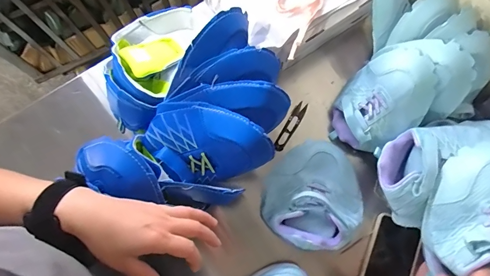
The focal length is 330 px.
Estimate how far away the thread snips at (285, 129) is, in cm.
60.4
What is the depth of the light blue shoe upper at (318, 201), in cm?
54.1
